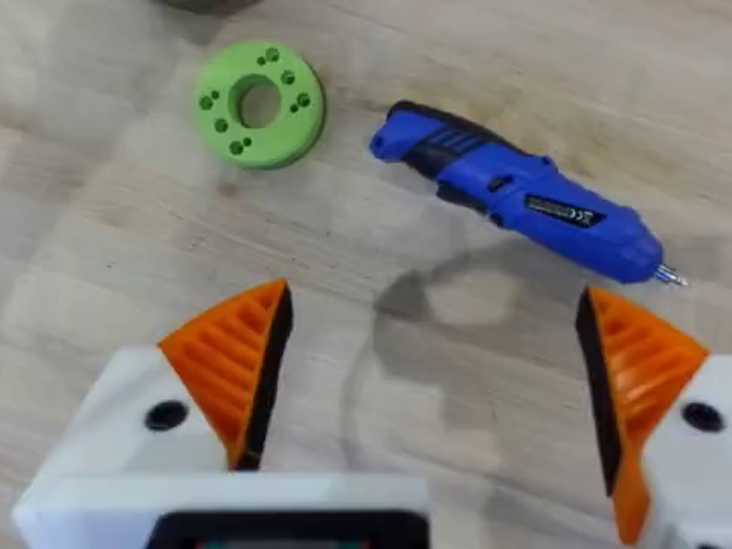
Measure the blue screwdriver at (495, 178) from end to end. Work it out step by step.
Real size ≈ 19.7 cm
Opposite edges: (383, 125), (662, 257)
Size in the image = √((662 − 383)² + (257 − 125)²) = 309 px
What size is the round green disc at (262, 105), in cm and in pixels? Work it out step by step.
Real size ≈ 9.1 cm
Opposite edges: (195, 105), (324, 105)
Size in the image = 324 − 195 = 129 px
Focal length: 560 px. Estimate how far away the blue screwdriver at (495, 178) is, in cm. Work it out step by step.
Distance = focal length × real size / size in the image = 560 × 19.7 / 309 = 35.7 cm
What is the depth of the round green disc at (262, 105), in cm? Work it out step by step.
Distance = focal length × real size / size in the image = 560 × 9.1 / 129 = 39.5 cm
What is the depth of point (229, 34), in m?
0.409
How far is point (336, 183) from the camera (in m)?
0.403
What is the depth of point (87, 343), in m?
0.414
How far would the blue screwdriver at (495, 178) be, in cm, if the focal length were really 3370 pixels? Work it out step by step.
Distance = focal length × real size / size in the image = 3370 × 19.7 / 309 = 214.9 cm
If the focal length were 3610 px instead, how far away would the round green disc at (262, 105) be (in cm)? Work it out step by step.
Distance = focal length × real size / size in the image = 3610 × 9.1 / 129 = 254.7 cm
